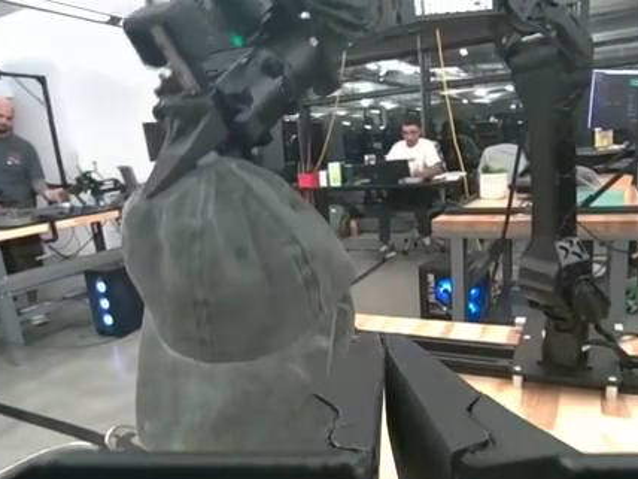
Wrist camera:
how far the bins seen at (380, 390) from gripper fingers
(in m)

0.032 m

